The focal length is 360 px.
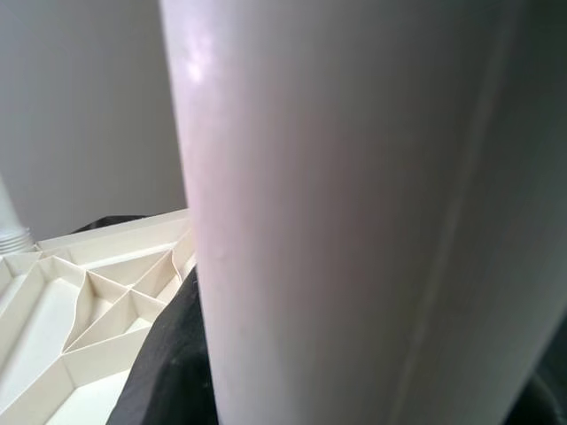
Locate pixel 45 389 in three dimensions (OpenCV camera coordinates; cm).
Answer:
(-17.4, 13.2, 26.0)

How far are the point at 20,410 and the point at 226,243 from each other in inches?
11.10

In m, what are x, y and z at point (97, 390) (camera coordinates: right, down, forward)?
(-0.139, 0.136, 0.264)

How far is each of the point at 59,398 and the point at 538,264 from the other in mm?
313

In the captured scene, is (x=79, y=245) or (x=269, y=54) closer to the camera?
(x=269, y=54)

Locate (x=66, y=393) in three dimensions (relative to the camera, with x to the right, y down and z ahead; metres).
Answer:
(-0.160, 0.136, 0.261)

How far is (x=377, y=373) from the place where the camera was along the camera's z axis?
0.057 m

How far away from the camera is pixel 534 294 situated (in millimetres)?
56

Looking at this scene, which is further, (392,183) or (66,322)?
(66,322)

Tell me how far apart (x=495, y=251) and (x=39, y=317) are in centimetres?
45.1

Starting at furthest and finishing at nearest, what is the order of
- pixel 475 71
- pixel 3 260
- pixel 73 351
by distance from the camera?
pixel 3 260, pixel 73 351, pixel 475 71

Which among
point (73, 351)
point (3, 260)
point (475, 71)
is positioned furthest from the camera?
point (3, 260)

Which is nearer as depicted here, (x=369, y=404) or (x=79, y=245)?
(x=369, y=404)

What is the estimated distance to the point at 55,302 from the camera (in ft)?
1.328

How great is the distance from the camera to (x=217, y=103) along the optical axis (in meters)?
0.050

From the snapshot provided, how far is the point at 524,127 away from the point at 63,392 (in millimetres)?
325

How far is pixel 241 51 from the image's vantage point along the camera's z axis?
0.151ft

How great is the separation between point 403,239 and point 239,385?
39 millimetres

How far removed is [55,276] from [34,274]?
0.074ft

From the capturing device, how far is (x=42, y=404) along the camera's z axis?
9.84 inches

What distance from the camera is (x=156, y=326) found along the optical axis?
0.066 metres

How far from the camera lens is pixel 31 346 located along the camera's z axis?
328mm

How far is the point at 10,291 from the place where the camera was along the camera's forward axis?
42.9 centimetres
